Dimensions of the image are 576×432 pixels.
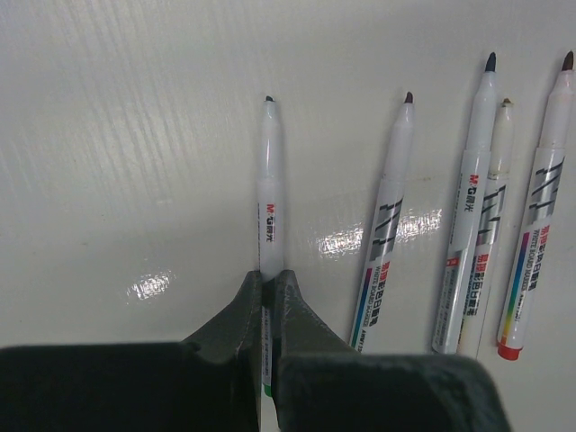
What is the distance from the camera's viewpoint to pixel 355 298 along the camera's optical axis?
0.513ft

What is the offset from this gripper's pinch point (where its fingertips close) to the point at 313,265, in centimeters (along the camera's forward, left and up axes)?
(0.2, -1.7, 0.5)

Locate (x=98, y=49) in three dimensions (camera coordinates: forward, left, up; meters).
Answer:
(0.121, 0.068, 0.059)

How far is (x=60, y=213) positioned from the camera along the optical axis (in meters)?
0.135

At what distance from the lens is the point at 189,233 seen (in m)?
0.142

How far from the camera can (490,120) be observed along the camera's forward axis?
13.4 centimetres

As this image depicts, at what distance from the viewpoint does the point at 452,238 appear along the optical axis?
149 millimetres

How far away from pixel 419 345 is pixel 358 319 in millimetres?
39

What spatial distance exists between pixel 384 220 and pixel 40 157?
5.26 inches

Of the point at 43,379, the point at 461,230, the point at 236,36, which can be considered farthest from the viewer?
the point at 461,230

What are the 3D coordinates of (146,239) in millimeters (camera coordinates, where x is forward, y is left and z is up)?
(141, 59, -8)

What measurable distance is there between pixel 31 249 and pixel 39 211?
0.054 feet

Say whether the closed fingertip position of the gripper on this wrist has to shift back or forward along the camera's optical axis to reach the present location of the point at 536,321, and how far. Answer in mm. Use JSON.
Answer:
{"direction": "forward", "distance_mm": 22}

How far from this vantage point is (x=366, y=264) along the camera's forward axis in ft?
0.484

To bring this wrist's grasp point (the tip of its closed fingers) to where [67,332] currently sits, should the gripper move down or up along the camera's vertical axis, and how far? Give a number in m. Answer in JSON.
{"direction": "down", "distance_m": 0.024}

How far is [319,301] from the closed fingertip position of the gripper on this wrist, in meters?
0.025

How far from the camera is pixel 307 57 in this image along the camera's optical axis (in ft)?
0.416

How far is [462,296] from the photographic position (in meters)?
0.152

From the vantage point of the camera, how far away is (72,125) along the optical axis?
12.7 centimetres

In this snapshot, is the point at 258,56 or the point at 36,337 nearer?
the point at 258,56

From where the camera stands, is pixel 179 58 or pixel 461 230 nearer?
pixel 179 58

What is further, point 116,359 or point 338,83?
point 338,83

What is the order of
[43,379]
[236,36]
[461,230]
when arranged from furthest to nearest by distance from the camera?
[461,230], [236,36], [43,379]

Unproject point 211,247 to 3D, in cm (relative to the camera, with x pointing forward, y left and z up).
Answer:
(14.4, 3.3, -1.2)

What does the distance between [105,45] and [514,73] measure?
0.152 m

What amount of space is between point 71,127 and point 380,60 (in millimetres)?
116
